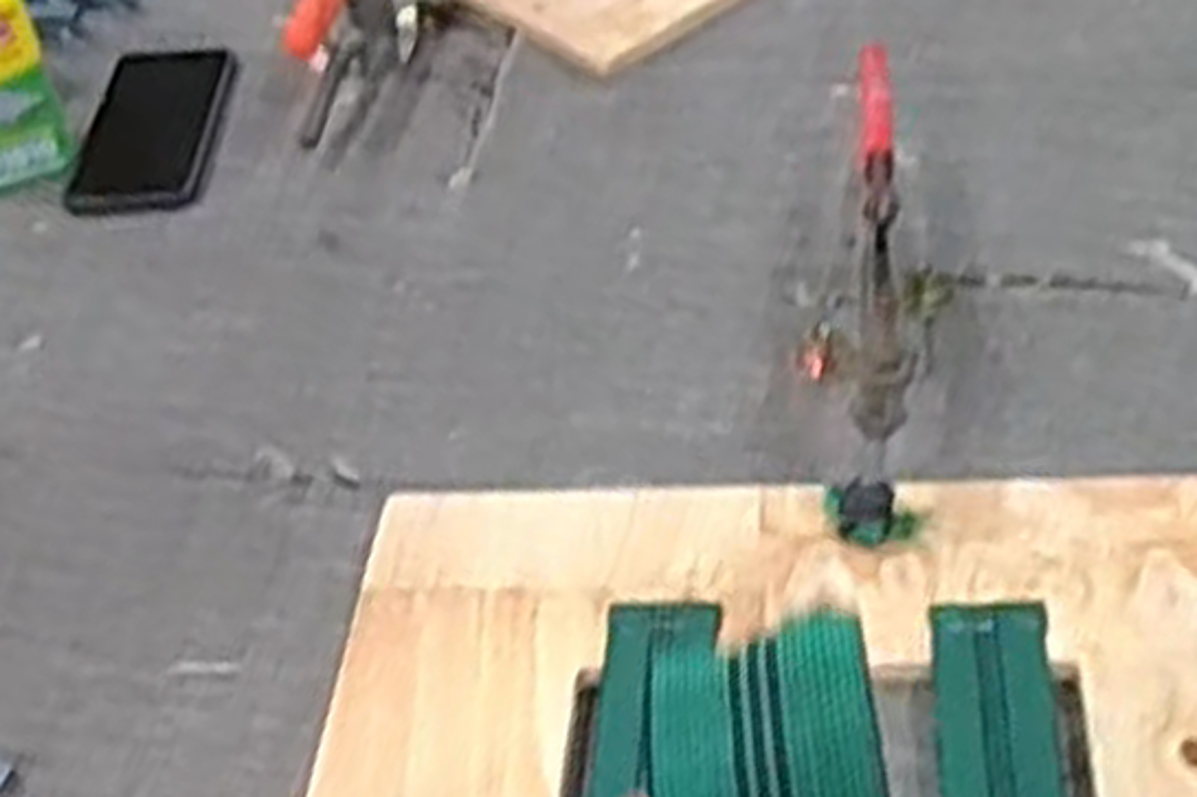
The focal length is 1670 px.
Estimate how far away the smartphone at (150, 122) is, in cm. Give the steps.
Edge pixels: (66, 209), (234, 55)
Actual span across the line of sight: about 13.9 cm
Span in pixels = sqrt((234 - 66)^2 + (209 - 55)^2) = 228 px
Depth = focal length * actual span / span in pixels = 1670 * 13.9 / 228 = 101.8 cm
